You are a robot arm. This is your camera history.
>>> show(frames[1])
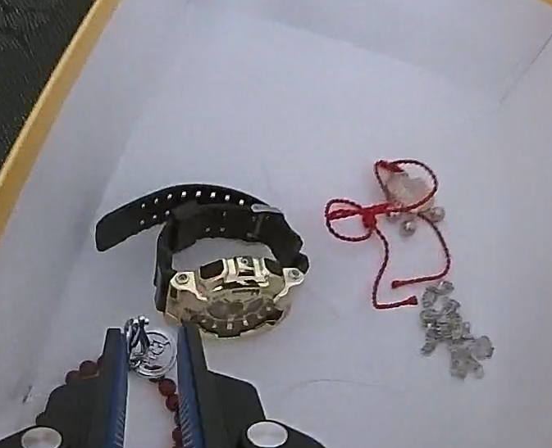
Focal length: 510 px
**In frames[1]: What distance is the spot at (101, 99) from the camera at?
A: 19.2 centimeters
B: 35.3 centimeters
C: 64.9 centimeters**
A: 19.2 centimeters

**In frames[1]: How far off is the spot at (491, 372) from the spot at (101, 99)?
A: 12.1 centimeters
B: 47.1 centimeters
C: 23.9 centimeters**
C: 23.9 centimeters

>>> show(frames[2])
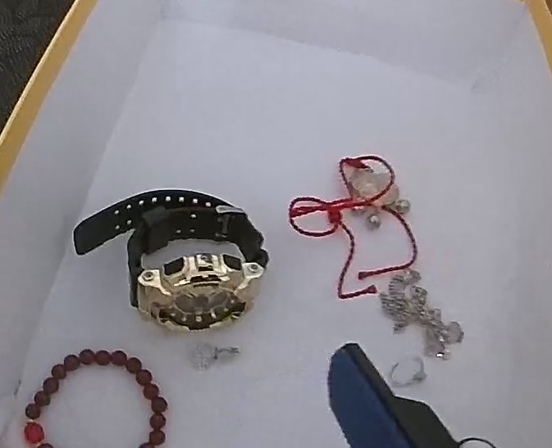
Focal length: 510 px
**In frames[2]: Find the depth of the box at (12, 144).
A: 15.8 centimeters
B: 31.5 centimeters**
A: 15.8 centimeters

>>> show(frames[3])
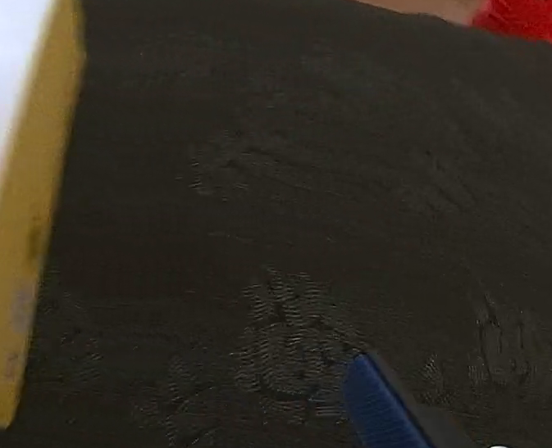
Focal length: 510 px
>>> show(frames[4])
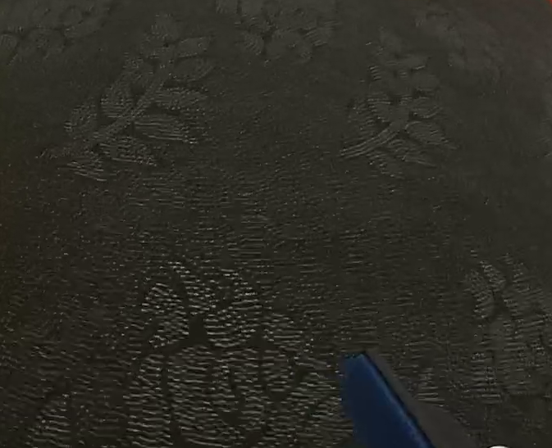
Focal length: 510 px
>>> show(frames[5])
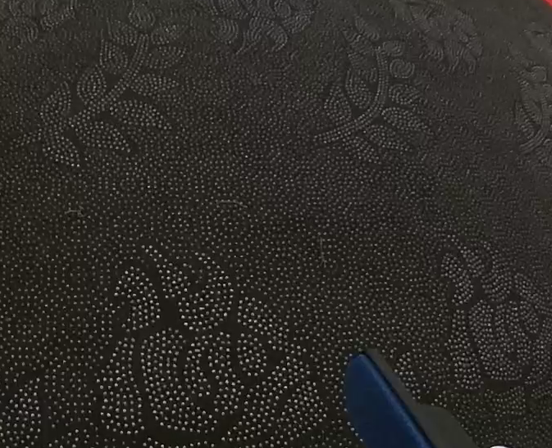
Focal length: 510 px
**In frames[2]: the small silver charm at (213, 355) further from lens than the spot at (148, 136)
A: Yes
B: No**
B: No

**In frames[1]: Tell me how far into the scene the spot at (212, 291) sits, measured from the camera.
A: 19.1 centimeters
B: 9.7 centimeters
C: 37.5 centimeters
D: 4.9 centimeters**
A: 19.1 centimeters

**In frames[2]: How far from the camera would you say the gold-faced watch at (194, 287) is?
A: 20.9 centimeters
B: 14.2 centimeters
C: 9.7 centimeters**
A: 20.9 centimeters

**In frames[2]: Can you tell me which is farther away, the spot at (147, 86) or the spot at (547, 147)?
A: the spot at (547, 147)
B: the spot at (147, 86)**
B: the spot at (147, 86)

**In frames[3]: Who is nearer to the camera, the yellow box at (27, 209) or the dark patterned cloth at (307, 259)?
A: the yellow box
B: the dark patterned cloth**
A: the yellow box

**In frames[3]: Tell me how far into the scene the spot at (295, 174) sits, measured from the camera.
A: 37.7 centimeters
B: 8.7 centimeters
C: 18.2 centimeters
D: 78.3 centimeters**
A: 37.7 centimeters

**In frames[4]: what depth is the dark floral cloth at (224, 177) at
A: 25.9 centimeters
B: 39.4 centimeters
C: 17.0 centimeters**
A: 25.9 centimeters

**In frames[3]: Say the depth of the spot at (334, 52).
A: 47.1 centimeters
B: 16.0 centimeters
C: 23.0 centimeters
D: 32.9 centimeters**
A: 47.1 centimeters

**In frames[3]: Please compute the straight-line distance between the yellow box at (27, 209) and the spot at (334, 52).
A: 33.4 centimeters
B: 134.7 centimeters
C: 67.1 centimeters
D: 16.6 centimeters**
A: 33.4 centimeters

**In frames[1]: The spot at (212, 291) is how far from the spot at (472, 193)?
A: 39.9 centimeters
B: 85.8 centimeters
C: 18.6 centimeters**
C: 18.6 centimeters

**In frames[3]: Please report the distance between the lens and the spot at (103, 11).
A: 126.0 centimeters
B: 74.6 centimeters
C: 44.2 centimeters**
C: 44.2 centimeters

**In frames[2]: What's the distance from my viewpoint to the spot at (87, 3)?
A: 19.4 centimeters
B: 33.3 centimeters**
A: 19.4 centimeters

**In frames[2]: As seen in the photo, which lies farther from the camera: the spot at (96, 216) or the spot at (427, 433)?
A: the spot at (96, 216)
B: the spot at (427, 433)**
A: the spot at (96, 216)

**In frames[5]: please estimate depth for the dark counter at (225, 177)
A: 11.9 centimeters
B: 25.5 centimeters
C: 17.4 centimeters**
B: 25.5 centimeters

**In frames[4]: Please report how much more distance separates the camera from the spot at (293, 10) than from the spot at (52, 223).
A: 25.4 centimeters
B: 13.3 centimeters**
B: 13.3 centimeters

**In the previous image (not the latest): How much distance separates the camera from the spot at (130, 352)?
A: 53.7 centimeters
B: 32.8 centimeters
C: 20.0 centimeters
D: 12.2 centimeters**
C: 20.0 centimeters

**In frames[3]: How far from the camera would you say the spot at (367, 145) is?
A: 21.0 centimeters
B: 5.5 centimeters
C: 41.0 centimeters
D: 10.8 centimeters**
C: 41.0 centimeters

